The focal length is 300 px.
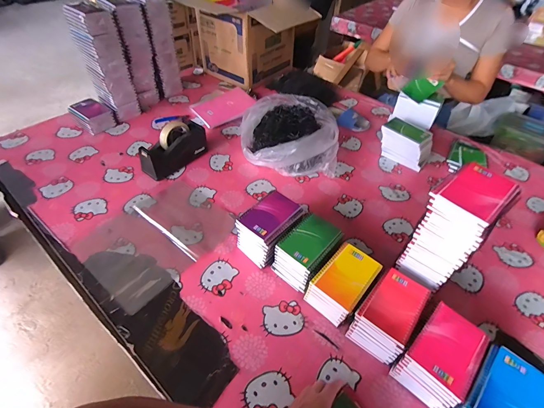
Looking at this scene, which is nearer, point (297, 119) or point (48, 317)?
point (297, 119)

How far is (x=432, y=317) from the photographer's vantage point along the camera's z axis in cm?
54.4

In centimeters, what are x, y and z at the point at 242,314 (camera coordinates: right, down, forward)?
(-6.1, 23.4, 63.1)

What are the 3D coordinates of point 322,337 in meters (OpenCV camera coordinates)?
(0.103, 0.269, 0.604)

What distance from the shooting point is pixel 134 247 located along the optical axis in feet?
2.396

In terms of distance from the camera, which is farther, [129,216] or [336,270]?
[129,216]

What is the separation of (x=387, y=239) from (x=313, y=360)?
0.371 meters

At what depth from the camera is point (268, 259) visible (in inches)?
26.73

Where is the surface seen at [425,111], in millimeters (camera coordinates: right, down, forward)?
(521, -315, 1012)

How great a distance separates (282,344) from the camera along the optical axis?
59.4 centimetres

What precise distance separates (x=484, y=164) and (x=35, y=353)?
2.107 meters

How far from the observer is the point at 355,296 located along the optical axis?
563mm

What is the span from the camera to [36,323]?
5.074ft

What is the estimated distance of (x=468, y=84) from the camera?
116.7 cm

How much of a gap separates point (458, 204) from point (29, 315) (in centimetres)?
199.3

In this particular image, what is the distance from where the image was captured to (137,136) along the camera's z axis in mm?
1064

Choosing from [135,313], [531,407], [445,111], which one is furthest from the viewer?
[445,111]

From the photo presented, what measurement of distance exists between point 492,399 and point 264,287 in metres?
0.431

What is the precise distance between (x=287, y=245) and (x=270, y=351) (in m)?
0.209

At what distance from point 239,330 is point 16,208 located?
691mm

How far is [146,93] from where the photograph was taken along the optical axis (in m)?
1.178

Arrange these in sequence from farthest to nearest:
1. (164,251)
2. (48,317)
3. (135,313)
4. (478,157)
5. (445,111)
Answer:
1. (48,317)
2. (445,111)
3. (478,157)
4. (164,251)
5. (135,313)

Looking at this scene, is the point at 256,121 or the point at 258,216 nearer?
the point at 258,216
